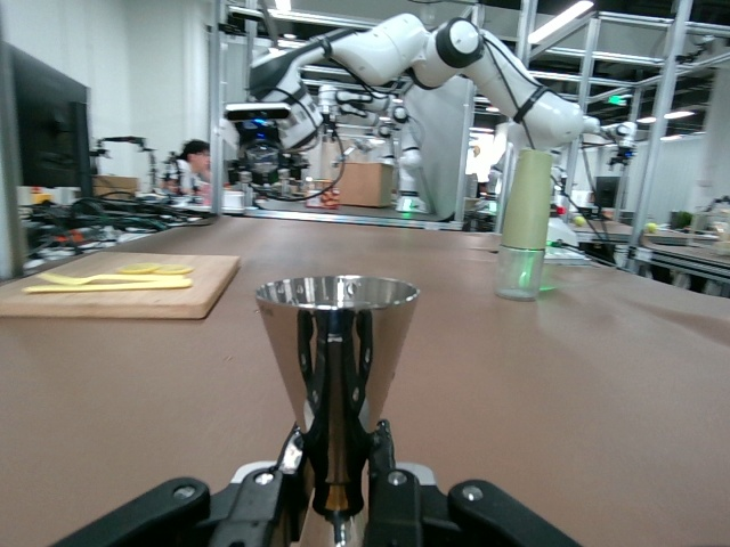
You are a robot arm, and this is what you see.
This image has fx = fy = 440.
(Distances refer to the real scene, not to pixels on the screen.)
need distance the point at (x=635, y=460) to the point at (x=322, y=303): about 10.2 inches
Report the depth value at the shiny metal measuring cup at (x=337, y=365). about 4.2 inches
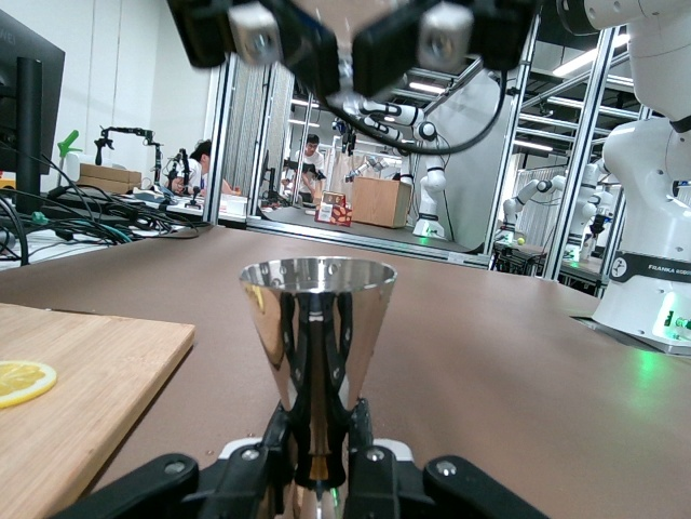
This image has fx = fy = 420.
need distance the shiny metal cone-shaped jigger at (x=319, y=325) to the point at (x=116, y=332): about 12.6 inches
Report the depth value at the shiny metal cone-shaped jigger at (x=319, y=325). about 4.1 inches
